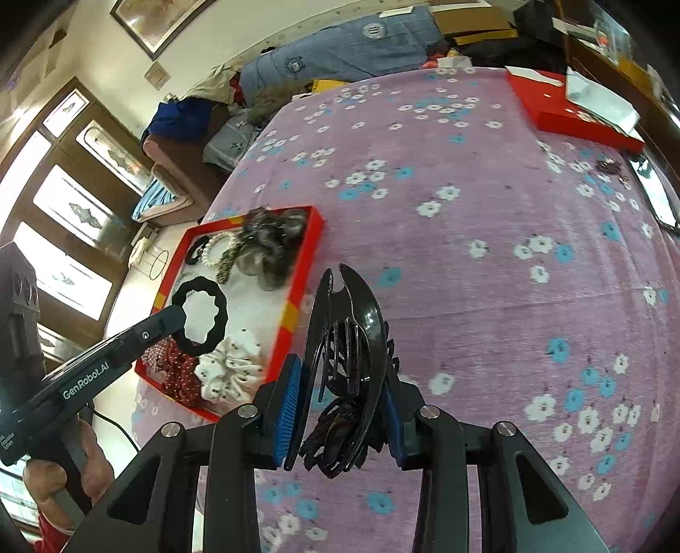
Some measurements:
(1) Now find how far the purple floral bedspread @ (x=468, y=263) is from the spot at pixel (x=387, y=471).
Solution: about 0.198 metres
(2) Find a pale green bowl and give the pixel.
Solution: I don't see the pale green bowl anywhere in the frame.
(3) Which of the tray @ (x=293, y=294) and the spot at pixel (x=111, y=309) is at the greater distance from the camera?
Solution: the spot at pixel (x=111, y=309)
